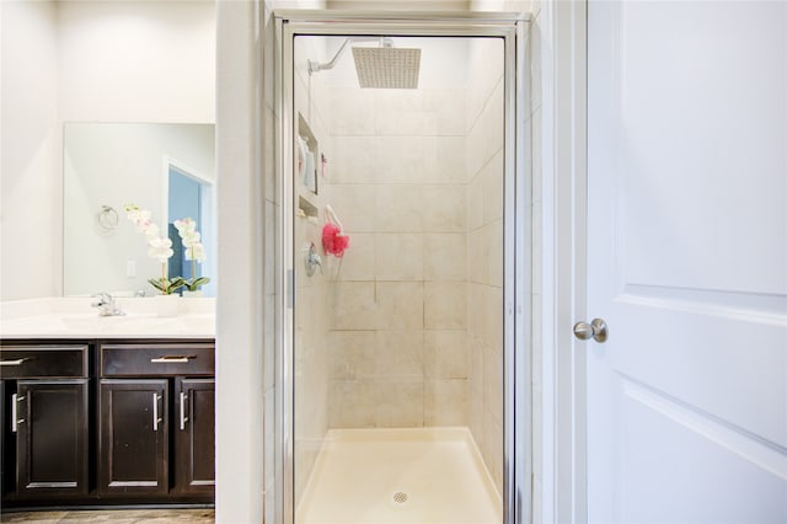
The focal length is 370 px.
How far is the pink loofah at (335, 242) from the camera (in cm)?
224.6
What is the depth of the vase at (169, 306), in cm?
216.8
